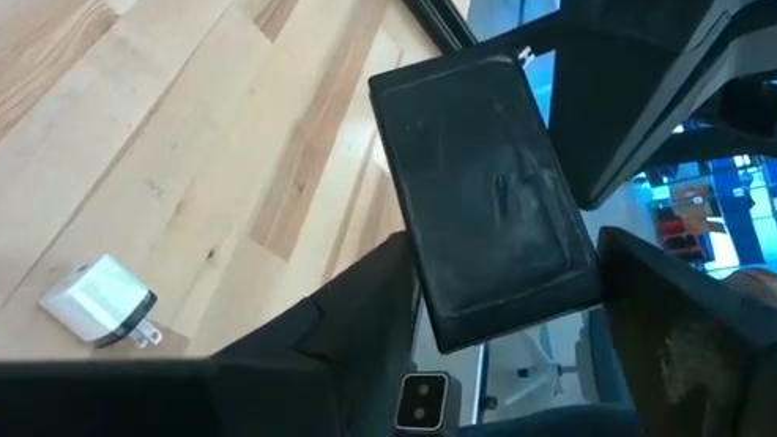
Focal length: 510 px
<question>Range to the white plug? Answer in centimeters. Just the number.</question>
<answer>23.3</answer>
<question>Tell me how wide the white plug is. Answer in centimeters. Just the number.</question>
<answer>4.5</answer>
